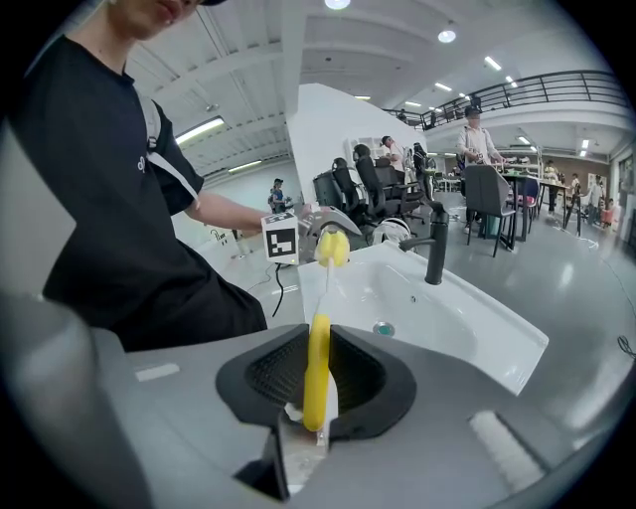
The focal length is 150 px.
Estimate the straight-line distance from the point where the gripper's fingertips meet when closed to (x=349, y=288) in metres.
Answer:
0.386

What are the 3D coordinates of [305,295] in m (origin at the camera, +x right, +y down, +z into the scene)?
(-0.042, 0.120, 0.402)

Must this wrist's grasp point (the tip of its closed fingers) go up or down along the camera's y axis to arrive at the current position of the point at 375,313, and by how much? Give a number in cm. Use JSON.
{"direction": "down", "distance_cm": 13.4}

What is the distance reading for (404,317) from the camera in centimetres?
35.2

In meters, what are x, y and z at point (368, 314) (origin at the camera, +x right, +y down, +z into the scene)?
(0.144, 0.191, 0.427)

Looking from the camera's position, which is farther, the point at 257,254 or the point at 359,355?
the point at 257,254

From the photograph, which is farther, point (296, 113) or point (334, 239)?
point (296, 113)

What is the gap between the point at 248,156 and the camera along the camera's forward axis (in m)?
3.969

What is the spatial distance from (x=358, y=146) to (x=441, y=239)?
1.550 meters

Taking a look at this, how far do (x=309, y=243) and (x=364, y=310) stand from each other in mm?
290

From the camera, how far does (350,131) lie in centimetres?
304.5

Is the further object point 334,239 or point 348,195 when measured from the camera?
point 348,195

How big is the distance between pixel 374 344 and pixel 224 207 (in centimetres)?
38.5

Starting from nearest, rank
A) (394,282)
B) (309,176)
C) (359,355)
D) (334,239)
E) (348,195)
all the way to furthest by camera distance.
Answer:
(359,355) → (334,239) → (394,282) → (348,195) → (309,176)

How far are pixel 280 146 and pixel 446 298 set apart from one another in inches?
204.99

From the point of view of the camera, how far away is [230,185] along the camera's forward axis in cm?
418.8

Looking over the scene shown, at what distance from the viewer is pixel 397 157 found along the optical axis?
231.3cm

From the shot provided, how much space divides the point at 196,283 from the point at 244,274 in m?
2.483

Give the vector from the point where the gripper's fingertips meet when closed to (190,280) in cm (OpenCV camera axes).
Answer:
(-19.5, -0.9, 8.0)

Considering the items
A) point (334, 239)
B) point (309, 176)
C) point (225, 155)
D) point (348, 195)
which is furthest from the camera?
point (225, 155)

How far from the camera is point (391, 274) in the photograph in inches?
17.34

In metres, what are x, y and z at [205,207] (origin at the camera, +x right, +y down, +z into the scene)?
(-0.267, -0.104, 0.288)

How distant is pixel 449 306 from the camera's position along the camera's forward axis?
0.842 feet

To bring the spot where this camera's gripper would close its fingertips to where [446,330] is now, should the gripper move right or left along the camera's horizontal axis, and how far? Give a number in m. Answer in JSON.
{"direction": "right", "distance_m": 0.267}

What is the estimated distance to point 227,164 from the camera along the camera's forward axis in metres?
3.868

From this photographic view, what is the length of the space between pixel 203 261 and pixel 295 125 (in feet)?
10.825

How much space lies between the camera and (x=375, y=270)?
0.493 metres
